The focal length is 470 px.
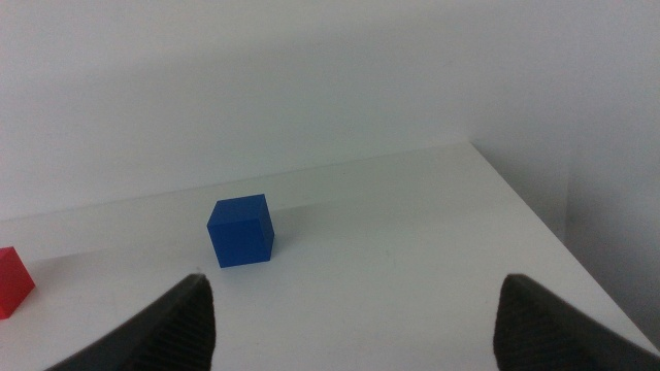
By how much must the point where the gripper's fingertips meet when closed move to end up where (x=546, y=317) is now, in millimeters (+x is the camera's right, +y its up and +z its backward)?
(36, 5, 25)

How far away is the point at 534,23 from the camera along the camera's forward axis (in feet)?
1.966

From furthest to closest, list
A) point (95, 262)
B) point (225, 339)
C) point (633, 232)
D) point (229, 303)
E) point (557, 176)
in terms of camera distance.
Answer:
point (557, 176)
point (633, 232)
point (95, 262)
point (229, 303)
point (225, 339)

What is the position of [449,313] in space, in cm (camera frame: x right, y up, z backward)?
(9.5, -10.3, -37.4)

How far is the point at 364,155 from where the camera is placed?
2.194 feet

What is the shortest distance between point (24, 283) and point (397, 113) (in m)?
0.480

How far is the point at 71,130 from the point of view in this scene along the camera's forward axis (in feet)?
2.053

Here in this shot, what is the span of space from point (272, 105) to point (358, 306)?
330 mm

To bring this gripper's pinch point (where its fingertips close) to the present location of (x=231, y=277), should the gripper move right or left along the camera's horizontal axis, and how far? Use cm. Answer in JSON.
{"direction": "left", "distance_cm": 10.1}

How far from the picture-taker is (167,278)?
469mm

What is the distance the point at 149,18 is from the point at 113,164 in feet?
0.684

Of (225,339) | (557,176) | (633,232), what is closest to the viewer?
(225,339)

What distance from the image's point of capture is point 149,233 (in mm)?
562

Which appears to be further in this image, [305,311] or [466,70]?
[466,70]

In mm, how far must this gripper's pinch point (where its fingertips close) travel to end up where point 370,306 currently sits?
283

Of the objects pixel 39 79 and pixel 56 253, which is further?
pixel 39 79

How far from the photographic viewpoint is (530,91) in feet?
2.099

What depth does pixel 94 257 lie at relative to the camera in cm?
52.6

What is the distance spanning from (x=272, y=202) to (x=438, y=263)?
0.233 metres

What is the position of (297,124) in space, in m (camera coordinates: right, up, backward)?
(-0.045, 0.083, -0.641)

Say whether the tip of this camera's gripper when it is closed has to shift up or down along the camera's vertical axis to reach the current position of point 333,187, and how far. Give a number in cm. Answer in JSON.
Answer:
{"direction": "up", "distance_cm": 2.8}

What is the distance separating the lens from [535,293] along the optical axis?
4.05 inches

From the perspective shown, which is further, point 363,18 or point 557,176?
point 557,176

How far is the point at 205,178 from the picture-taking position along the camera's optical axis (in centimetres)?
67.1

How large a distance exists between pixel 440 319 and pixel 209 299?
29.2 cm

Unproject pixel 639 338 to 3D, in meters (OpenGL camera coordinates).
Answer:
(0.215, -0.107, -0.324)

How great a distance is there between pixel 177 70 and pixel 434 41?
33.1 cm
